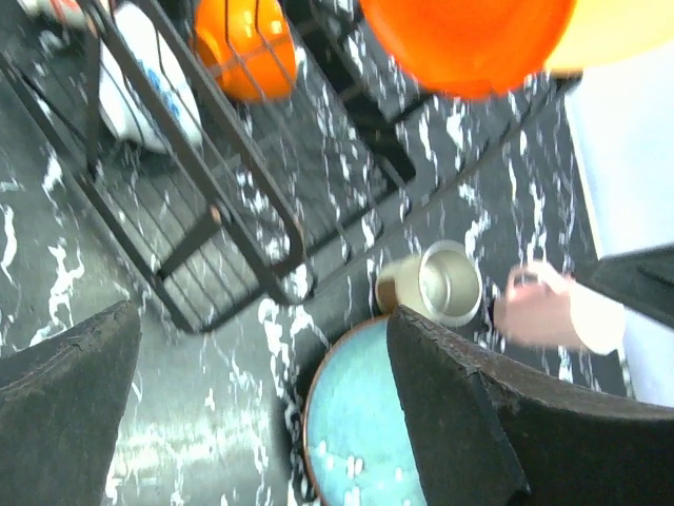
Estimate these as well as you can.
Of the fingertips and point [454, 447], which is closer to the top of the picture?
the fingertips

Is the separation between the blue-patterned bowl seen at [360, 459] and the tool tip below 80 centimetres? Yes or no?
yes

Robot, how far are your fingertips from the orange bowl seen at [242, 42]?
29.8 centimetres

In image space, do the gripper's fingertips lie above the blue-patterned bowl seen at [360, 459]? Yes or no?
yes

